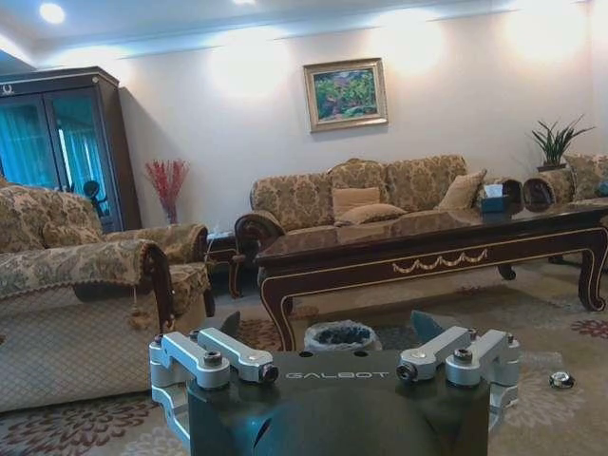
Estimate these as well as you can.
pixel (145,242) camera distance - 144.5 centimetres
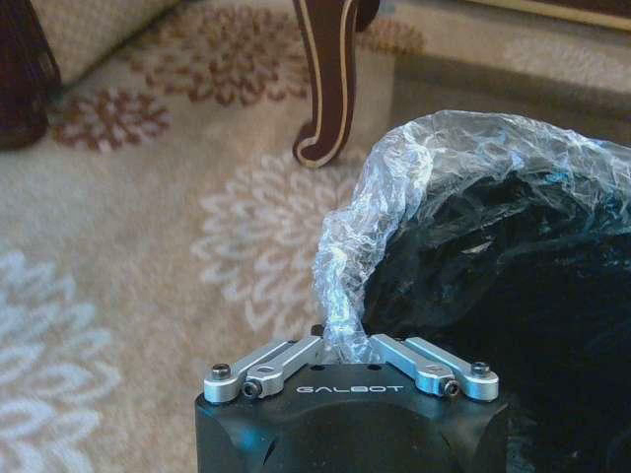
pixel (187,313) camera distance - 51.1 centimetres
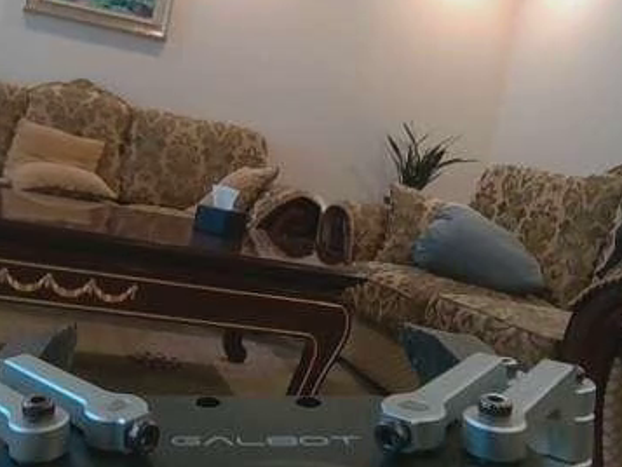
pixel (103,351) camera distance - 244.7 centimetres
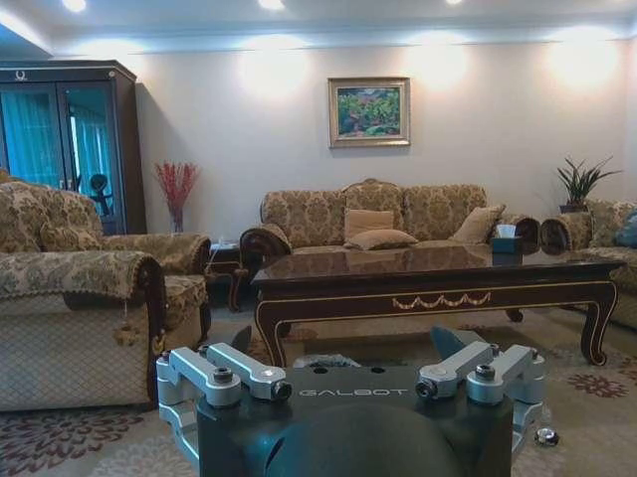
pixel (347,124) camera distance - 387.5 centimetres
